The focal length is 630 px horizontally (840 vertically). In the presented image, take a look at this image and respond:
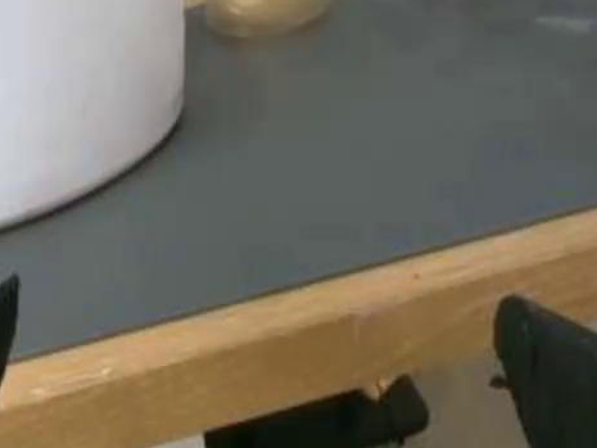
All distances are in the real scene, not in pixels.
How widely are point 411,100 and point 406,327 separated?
0.132 meters

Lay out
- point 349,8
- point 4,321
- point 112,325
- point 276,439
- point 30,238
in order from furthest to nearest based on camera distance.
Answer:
point 276,439 → point 349,8 → point 30,238 → point 112,325 → point 4,321

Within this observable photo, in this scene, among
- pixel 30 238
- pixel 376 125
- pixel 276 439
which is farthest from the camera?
pixel 276 439

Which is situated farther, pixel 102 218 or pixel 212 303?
pixel 102 218

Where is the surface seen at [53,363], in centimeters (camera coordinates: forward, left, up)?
(18.6, 7.6, -3.2)

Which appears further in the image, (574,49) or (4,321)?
(574,49)

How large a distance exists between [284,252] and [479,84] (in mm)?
149

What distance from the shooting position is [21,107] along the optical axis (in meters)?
0.236

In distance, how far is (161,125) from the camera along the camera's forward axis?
0.304 meters

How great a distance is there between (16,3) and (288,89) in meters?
0.162

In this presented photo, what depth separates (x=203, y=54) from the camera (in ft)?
1.401

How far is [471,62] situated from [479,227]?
0.145 metres

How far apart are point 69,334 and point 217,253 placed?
0.058m

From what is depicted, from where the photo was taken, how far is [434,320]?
21.5cm

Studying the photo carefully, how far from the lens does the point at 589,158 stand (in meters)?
0.259

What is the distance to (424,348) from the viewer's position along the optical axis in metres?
0.218

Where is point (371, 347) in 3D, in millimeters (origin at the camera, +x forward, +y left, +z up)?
(211, -24, -31)

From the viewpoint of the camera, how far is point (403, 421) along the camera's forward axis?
1264 millimetres

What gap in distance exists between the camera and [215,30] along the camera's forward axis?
1.468ft

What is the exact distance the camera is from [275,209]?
25.0 cm

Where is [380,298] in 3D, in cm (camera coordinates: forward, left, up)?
(20.7, -2.6, -1.8)

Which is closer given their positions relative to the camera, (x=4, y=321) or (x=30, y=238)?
(x=4, y=321)

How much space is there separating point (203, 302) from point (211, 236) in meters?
0.035
